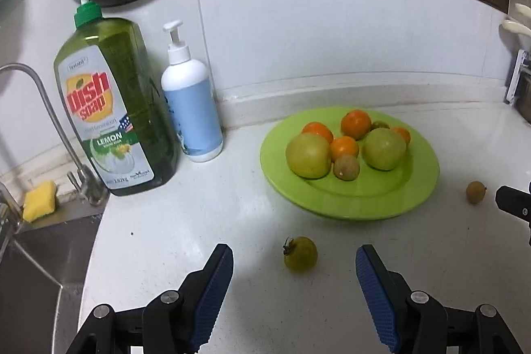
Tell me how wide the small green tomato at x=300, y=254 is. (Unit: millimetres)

28 mm

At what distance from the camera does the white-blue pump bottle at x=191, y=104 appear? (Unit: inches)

10.4 in

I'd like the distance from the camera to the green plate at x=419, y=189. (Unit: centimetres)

24.5 cm

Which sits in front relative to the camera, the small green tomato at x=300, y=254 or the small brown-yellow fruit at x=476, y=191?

the small green tomato

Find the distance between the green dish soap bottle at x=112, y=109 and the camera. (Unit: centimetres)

20.4 cm

